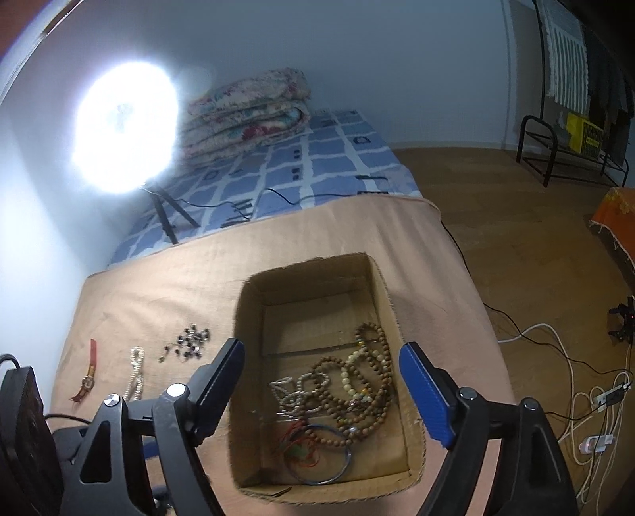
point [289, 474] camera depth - 7.6in
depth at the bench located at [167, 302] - 15.9in
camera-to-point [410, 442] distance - 7.0in
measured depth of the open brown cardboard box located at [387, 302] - 9.8in
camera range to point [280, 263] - 15.9in
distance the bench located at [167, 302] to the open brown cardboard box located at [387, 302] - 15.7in
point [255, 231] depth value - 18.8in
